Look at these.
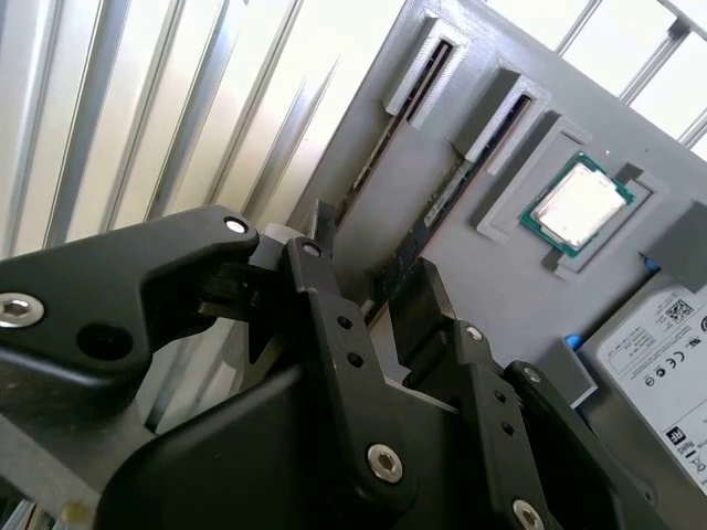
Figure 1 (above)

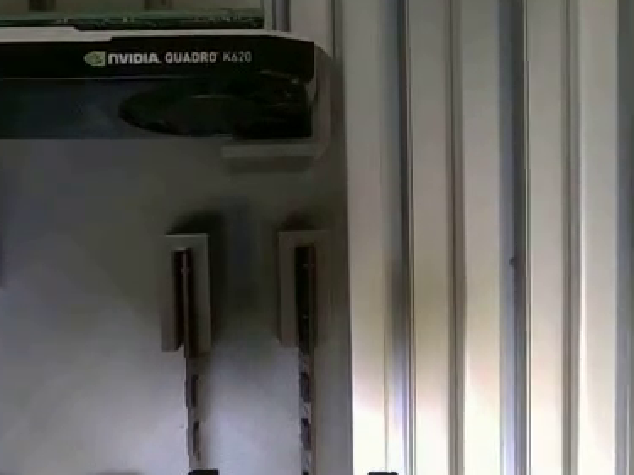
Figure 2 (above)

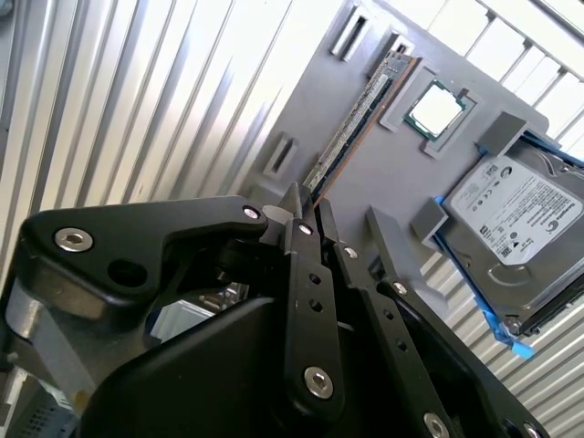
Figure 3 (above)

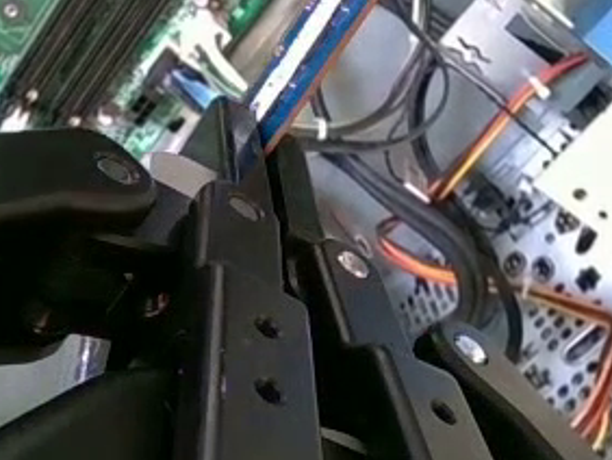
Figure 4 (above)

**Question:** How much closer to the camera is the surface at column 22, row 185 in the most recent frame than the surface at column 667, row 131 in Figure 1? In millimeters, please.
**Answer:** 98 mm

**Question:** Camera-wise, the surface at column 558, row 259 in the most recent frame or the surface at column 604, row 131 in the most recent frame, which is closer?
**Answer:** The surface at column 604, row 131 in the most recent frame

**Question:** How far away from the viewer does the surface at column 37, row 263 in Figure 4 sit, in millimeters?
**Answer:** 99 mm

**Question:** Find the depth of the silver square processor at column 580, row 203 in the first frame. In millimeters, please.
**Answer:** 190 mm

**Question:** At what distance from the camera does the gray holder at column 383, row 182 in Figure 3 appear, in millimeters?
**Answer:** 336 mm

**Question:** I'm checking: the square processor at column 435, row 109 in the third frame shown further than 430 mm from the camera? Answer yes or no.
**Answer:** No

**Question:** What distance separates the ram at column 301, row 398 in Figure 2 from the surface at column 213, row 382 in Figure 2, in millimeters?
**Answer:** 30 mm

